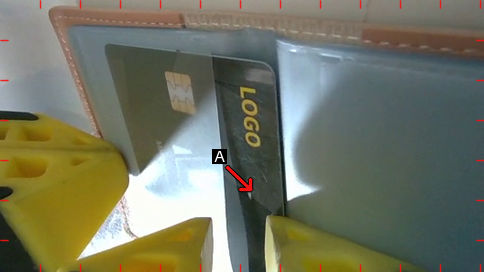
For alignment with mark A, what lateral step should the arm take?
0.003m right.
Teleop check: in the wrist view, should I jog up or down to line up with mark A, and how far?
0.013m up.
